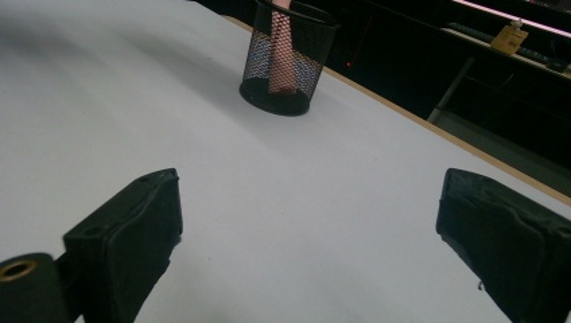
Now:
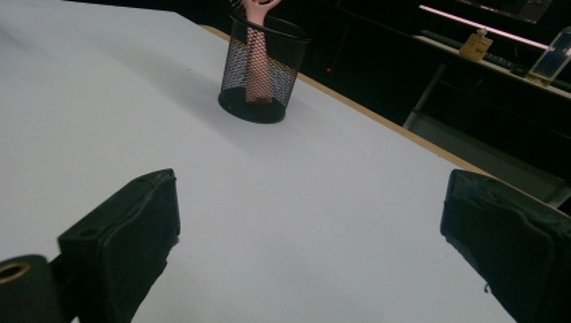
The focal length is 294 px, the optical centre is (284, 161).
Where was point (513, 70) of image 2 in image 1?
[550, 65]
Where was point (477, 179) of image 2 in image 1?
on the gripper
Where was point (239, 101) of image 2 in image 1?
[261, 92]
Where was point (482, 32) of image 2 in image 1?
[517, 24]
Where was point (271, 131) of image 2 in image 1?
[294, 123]
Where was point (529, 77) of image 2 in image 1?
[567, 72]
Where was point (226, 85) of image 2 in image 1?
[248, 75]
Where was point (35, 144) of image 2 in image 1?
[51, 132]
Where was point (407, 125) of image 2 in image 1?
[429, 122]
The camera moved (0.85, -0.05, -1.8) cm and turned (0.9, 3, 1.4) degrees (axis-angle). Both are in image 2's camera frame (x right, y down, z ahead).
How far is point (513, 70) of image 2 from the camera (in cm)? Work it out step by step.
Same point in image 1: (550, 65)
Lens distortion: small
Without the rotation = (550, 65) rotated by (-0.9, -3, -1.4) degrees = (520, 68)
Parallax in x = 520 − 513 = 7 px, too small to triangulate
Depth by eye ≈ 111.9 cm
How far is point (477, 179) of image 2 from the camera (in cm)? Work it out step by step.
Same point in image 1: it moves with the camera, so can't triangulate
Depth by eye ≈ 7.6 cm
